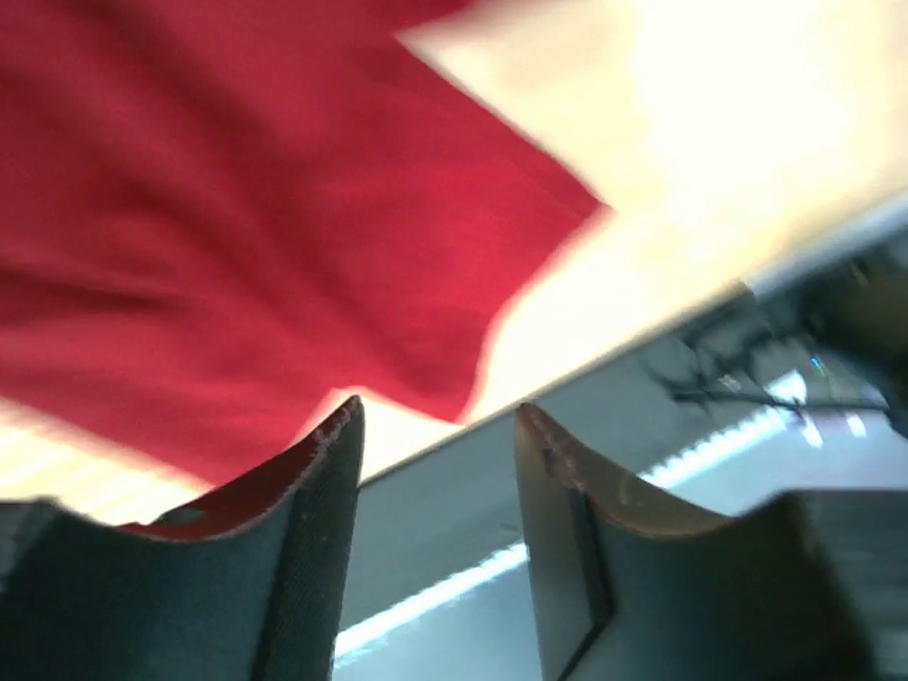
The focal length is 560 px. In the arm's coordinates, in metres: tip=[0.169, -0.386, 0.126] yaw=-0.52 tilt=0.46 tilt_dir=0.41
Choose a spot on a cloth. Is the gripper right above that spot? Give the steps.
Cloth: pixel (260, 213)
Where the gripper would land: (372, 264)
Offset right in the picture ≈ -0.044 m
Offset up in the picture ≈ 0.026 m
Picture right, in the arm's axes = (cos(yaw), sin(yaw)) = (cos(-0.52), sin(-0.52)) = (0.868, -0.497)
Picture up, in the arm's axes = (-sin(yaw), cos(yaw)) = (0.497, 0.868)
Move = offset right · picture right + offset up · picture up = -0.044 · (0.868, -0.497) + 0.026 · (0.497, 0.868) = (-0.025, 0.044) m
New position = tip + move = (0.169, -0.386) + (-0.025, 0.044) = (0.144, -0.342) m
Length of the move = √((-0.025)² + 0.044²) = 0.051 m
Lined up (within 0.02 m)? 0.051 ≥ 0.02, so no
